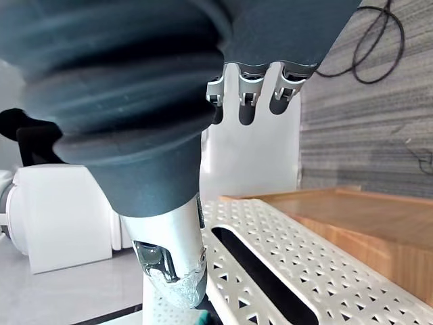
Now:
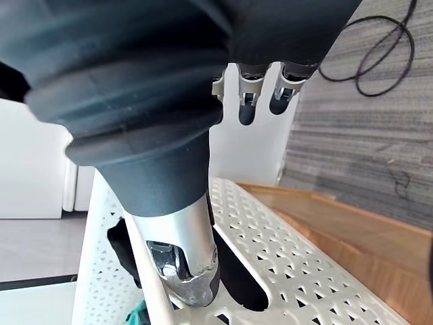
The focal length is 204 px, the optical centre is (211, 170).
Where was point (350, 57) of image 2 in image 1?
[343, 51]
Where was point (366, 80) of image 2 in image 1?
[363, 69]
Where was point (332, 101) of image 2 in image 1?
[335, 95]
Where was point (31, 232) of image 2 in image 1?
[90, 274]
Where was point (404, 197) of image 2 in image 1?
[431, 173]
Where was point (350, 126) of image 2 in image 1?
[359, 115]
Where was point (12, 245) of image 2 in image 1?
[78, 289]
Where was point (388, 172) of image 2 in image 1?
[408, 152]
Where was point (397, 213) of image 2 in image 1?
[428, 191]
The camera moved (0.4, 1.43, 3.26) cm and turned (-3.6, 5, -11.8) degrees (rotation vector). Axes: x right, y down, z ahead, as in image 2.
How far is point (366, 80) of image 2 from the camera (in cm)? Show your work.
Same point in image 1: (363, 69)
Lens distortion: small
Without the rotation = (363, 69) rotated by (3.6, -5, 11.8) degrees = (358, 90)
Shift in y = 90 - 80 = 10 px
Pixels from centre = 90 - 170 = -80 px
Depth = (focal length · move down - pixels from centre · move ahead) / shift = (204 · 1.43 - (-80) · 3.26) / 10 = (291.72 - (-260.8)) / 10 = 552.52 / 10 = 55.3 cm
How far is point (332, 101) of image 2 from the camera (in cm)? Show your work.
Same point in image 1: (335, 95)
Lens distortion: small
Without the rotation = (335, 95) rotated by (3.6, -5, 11.8) degrees = (327, 109)
Shift in y = 109 - 101 = 8 px, too small to triangulate
Depth by eye ≈ 61.2 cm
